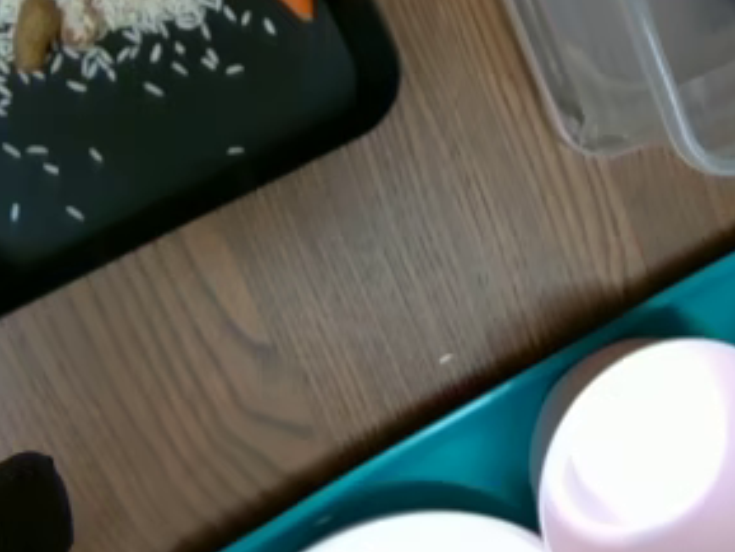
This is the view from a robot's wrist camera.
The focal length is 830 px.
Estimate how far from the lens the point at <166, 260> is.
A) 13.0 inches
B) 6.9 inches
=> A)
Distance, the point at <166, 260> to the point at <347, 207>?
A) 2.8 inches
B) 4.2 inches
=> A)
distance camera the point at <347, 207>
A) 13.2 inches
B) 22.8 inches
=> A)
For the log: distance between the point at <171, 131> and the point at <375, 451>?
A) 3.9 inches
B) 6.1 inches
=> B)
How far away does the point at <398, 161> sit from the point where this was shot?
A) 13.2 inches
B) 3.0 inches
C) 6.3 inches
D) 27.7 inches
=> A)
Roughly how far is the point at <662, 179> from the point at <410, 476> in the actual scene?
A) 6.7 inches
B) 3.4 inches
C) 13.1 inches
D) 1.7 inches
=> A)
